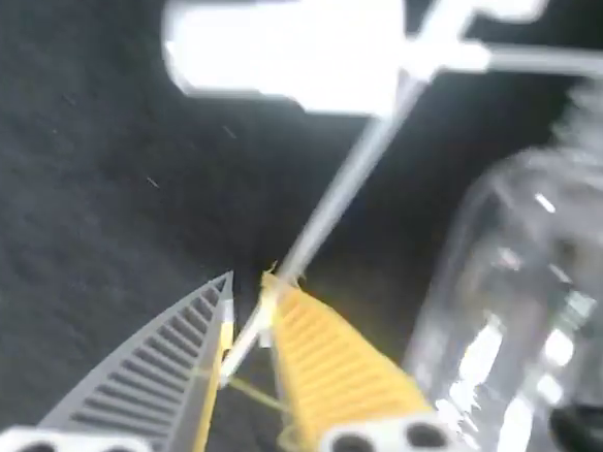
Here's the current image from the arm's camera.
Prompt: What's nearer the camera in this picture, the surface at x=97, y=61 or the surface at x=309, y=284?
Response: The surface at x=97, y=61

